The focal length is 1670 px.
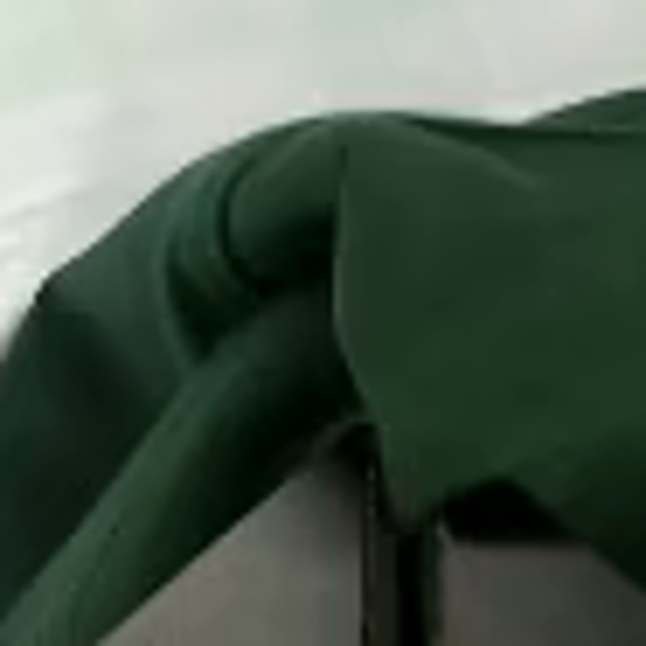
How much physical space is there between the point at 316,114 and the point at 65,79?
0.165 ft

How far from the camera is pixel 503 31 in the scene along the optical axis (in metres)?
0.346

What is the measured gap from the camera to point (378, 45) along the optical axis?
33.3 cm

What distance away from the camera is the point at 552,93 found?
0.351m

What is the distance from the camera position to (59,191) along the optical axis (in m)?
0.304

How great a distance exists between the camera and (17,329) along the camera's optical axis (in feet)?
0.986

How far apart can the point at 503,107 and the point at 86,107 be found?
0.296 feet

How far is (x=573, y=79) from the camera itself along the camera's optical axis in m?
0.353

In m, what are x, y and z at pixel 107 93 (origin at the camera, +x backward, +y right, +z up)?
(-0.308, -0.040, 0.042)

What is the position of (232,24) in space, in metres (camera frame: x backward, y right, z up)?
(-0.319, -0.017, 0.057)

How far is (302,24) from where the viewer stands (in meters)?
0.325

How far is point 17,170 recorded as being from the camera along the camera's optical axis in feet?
0.985

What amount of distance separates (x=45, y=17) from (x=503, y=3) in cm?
9.9

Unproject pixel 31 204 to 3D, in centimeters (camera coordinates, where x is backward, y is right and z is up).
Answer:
(-30.2, -5.2, 2.1)

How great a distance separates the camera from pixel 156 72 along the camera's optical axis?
31.2 cm
